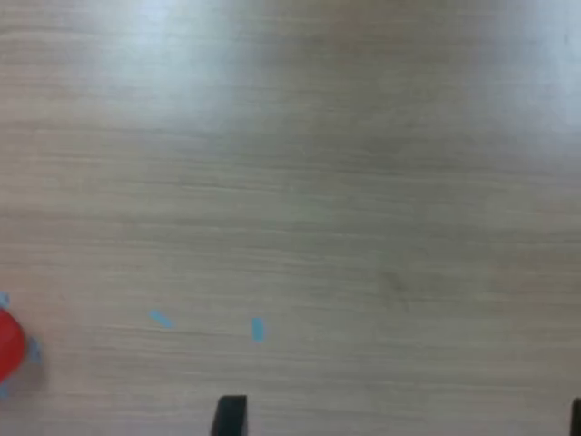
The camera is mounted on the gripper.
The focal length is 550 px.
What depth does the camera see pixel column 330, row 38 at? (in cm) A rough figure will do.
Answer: 46 cm.
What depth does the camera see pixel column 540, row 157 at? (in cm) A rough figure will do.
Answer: 48 cm.
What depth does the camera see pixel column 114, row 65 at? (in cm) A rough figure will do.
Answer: 47 cm.
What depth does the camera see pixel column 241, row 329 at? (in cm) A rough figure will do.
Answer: 53 cm.
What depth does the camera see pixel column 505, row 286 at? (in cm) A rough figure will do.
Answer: 51 cm.
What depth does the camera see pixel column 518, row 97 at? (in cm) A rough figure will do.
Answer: 47 cm.
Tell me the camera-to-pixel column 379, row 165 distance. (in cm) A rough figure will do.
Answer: 49 cm.
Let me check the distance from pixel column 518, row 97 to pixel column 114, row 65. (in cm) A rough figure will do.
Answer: 34 cm.
